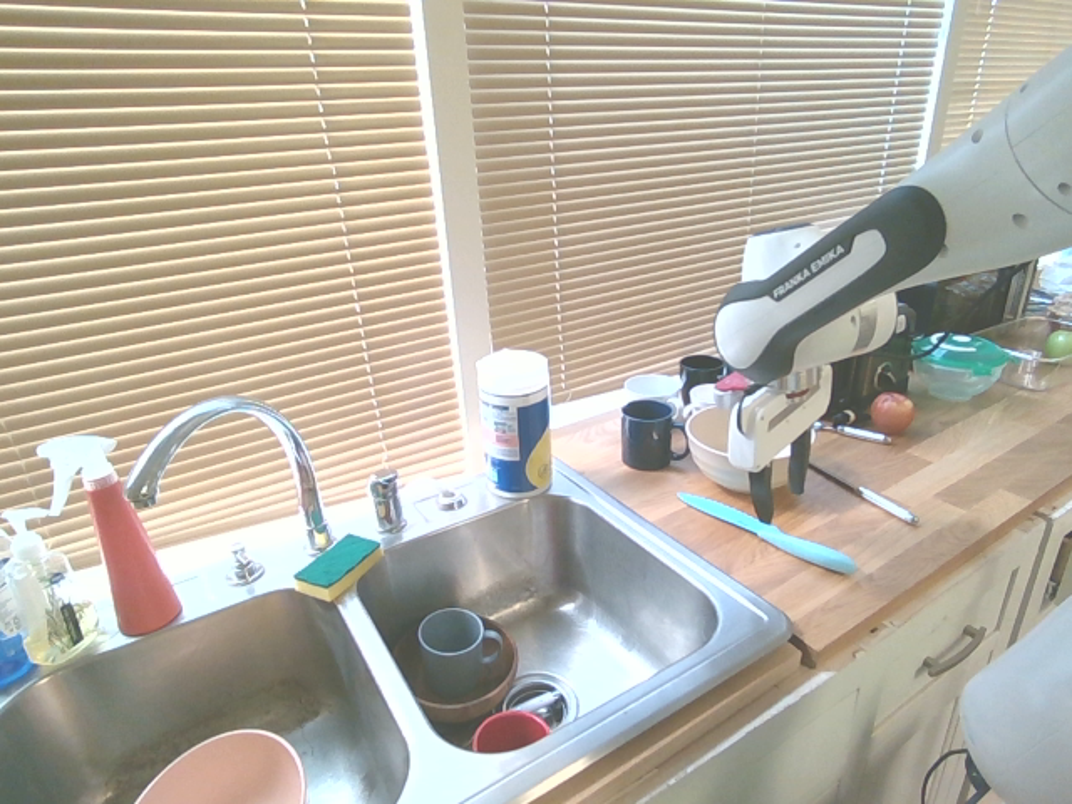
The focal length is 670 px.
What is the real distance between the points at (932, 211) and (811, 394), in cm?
38.8
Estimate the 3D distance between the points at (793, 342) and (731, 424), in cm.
17.3
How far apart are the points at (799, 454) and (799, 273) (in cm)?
36.2
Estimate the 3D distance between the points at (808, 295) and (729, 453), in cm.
24.7
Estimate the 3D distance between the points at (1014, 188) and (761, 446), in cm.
36.9
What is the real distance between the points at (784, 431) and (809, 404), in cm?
6.7
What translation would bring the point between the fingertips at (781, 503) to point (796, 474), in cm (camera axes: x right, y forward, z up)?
2.5, 1.6, 3.4
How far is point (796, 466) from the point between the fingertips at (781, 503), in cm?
5.2
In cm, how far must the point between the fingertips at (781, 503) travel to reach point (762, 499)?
6.4
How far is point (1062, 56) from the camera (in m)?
0.40
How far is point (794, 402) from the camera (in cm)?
78.8
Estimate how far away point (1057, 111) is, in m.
0.39
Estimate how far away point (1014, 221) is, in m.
0.43
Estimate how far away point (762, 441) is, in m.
0.74
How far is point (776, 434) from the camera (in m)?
0.76
